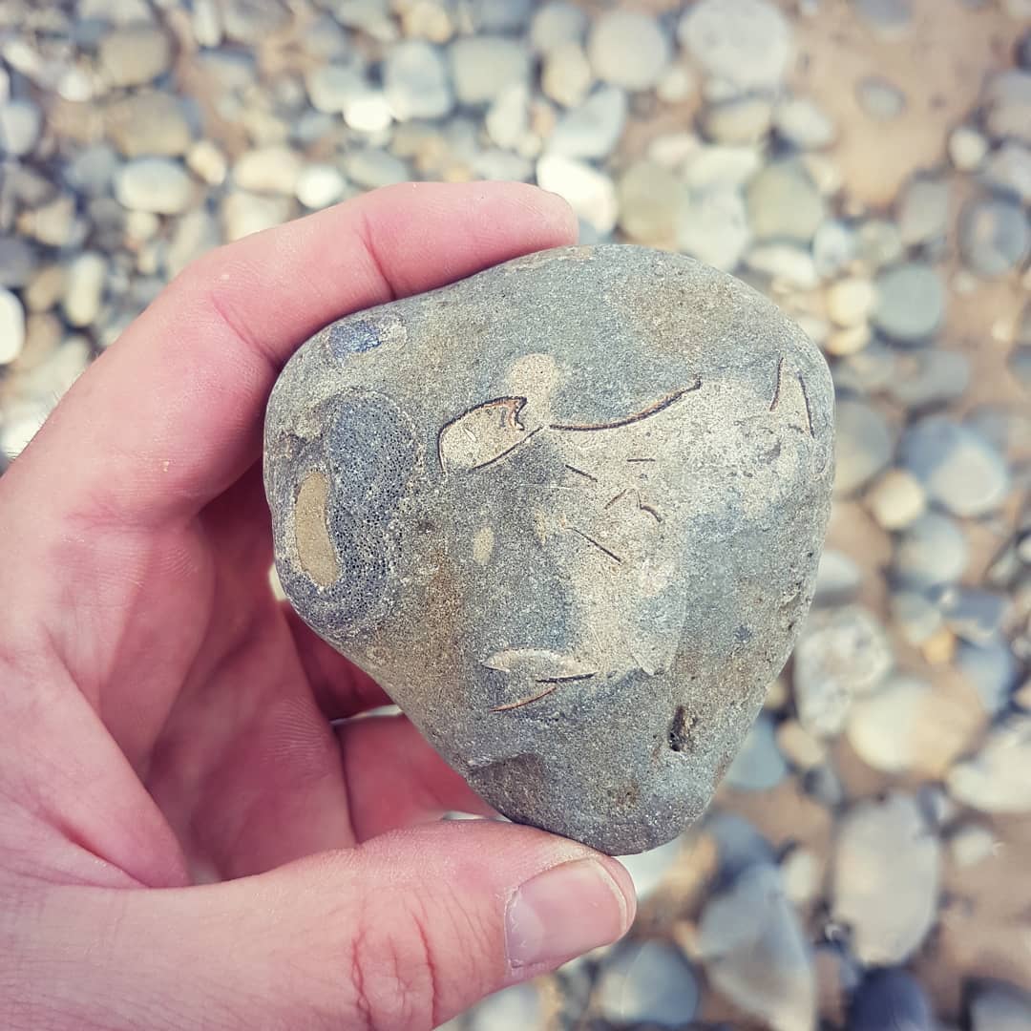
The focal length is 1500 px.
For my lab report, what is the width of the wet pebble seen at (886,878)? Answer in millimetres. Roughly 37 mm.
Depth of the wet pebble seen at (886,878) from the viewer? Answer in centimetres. Roughly 53.9 cm.
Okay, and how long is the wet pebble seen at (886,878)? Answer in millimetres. Roughly 60 mm.
